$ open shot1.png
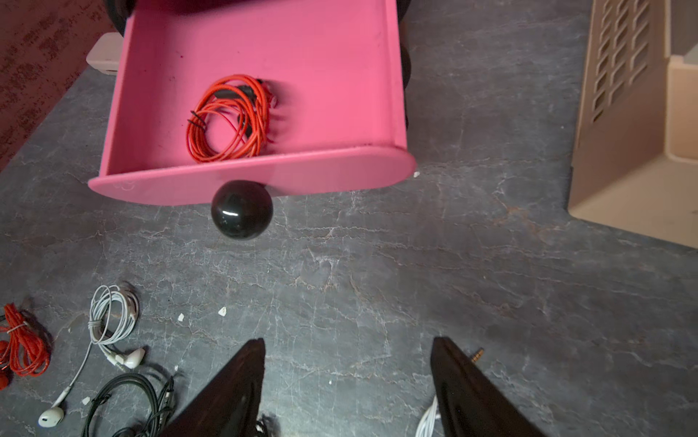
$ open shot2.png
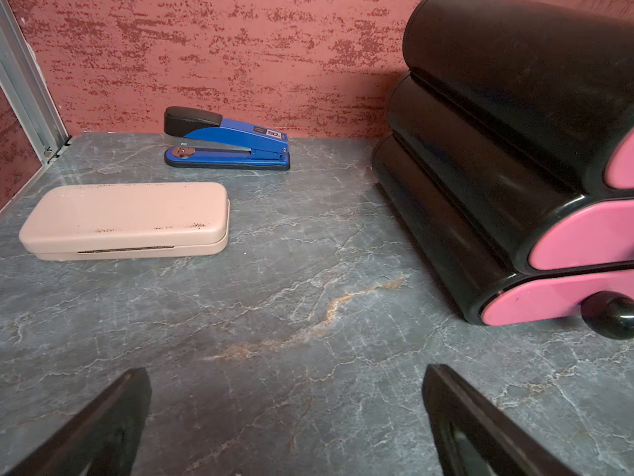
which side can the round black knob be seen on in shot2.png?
Right.
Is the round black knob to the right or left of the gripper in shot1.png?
Left.
